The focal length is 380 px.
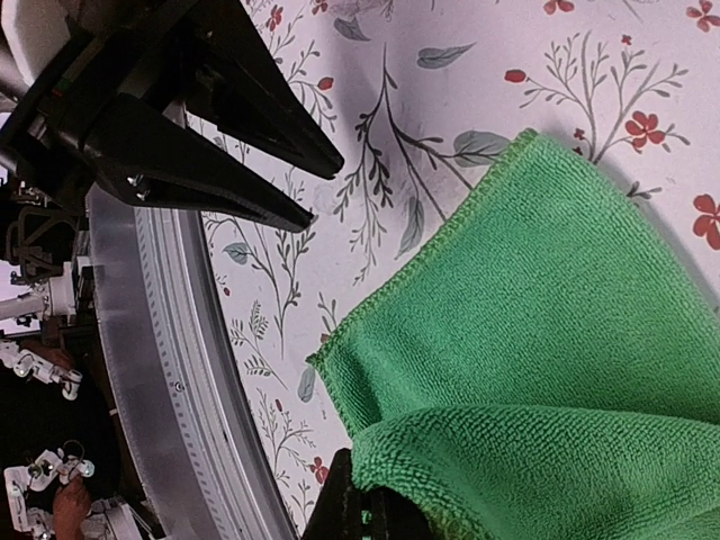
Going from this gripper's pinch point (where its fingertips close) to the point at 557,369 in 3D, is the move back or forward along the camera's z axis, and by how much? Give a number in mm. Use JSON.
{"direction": "forward", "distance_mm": 19}

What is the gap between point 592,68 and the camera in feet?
0.330

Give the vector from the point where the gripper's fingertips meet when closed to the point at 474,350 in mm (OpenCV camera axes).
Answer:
(39, -22, 39)

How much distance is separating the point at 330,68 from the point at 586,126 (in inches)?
5.11

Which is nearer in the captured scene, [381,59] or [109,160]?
[109,160]

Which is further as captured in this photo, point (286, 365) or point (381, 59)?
point (286, 365)

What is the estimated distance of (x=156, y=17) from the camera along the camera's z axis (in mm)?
88

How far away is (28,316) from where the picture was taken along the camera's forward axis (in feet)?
2.478

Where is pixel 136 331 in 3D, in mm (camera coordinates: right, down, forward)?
(-296, 84, 440)

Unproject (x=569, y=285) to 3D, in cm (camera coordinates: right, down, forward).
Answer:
(6.5, 0.6, 10.8)

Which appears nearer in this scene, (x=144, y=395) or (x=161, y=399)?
(x=161, y=399)

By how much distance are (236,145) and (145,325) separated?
28.6 cm

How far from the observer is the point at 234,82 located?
0.113 meters

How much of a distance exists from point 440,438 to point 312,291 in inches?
4.82

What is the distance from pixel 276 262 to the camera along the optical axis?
0.218 metres

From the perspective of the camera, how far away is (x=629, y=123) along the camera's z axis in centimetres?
9.6

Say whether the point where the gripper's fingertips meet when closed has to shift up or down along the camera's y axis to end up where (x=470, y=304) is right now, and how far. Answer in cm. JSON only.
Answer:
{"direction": "up", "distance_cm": 3.9}

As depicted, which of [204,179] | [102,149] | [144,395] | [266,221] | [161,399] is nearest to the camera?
[102,149]

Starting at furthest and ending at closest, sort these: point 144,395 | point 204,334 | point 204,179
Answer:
point 144,395 > point 204,334 > point 204,179

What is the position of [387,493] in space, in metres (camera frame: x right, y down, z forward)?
(0.005, 0.048, 0.071)

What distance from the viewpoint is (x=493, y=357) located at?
0.127m

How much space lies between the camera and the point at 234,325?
0.256 metres

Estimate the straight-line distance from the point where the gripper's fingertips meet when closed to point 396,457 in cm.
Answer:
2.1

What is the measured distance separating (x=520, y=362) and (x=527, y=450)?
37 millimetres

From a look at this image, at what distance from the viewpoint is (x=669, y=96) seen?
0.085 metres

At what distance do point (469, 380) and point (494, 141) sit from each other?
88mm

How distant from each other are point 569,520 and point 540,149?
117 mm
